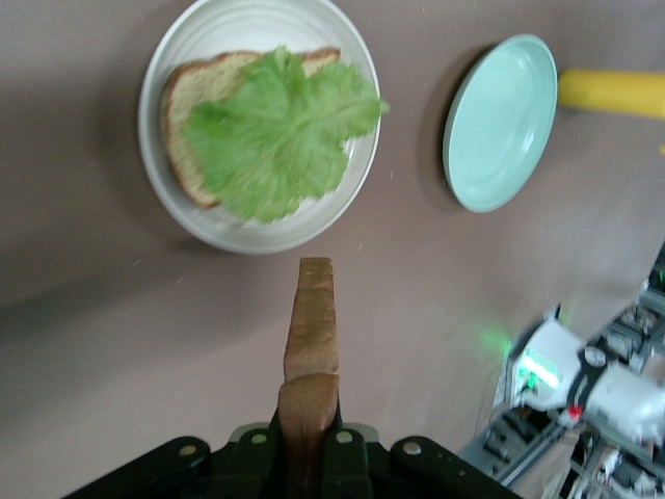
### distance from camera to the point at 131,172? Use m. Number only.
0.291

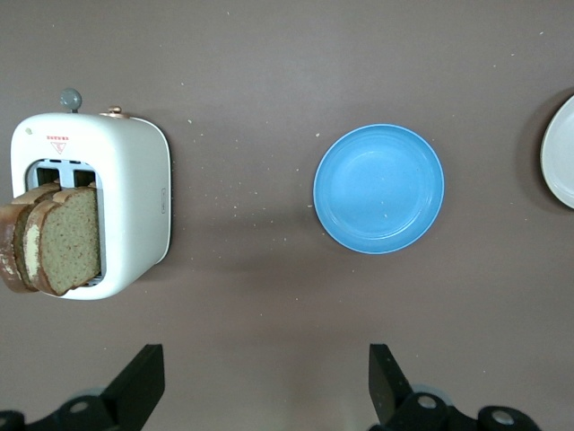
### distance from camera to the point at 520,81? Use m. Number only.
0.516

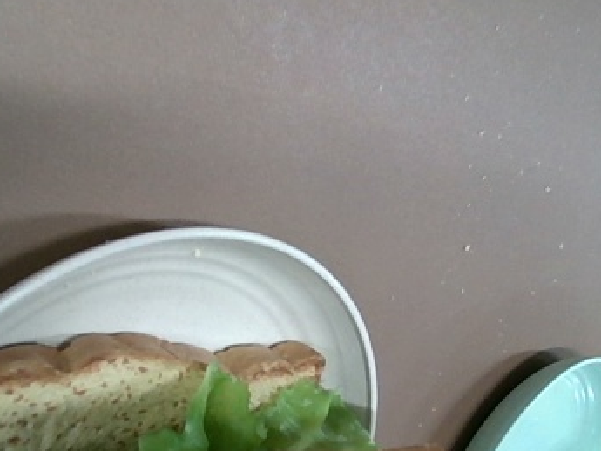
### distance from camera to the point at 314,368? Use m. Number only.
0.260

